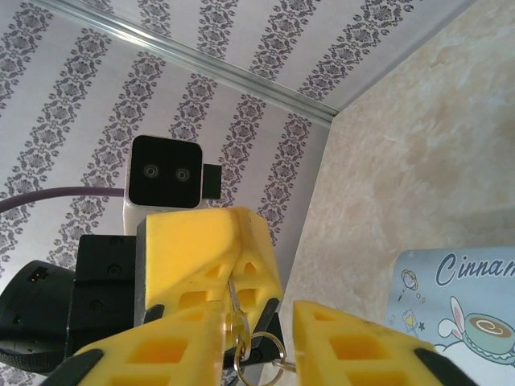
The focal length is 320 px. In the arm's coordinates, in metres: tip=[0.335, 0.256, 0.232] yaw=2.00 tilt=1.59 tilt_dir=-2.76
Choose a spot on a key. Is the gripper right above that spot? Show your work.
Key: pixel (234, 300)
Going straight down, the gripper lands: right of the image
Offset right in the image ~ -0.008 m
Offset up in the image ~ 0.014 m
Image right, in the arm's axes = (cos(yaw), sin(yaw)) = (cos(2.00), sin(2.00)) = (-0.416, 0.909)
Image up, in the arm's axes = (-sin(yaw), cos(yaw)) = (-0.909, -0.416)
Move = offset right * image right + offset up * image up = -0.008 * (-0.416, 0.909) + 0.014 * (-0.909, -0.416) = (-0.009, -0.013) m
New position = tip + move = (0.335, 0.256) + (-0.009, -0.013) = (0.326, 0.243) m
Distance to move = sqrt((-0.009)**2 + (-0.013)**2) = 0.016 m
Lined up (within 0.02 m)? 0.016 < 0.02, so yes
